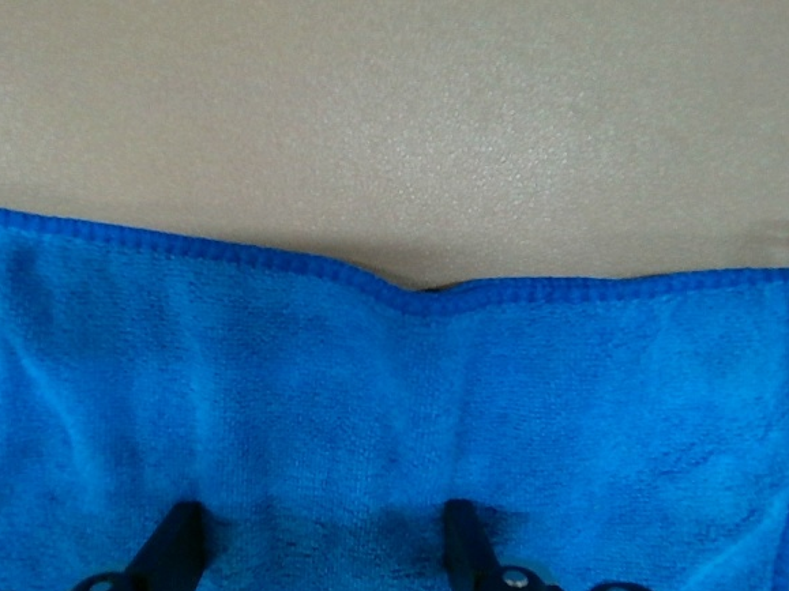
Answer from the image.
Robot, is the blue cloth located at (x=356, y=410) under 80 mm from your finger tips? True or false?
True

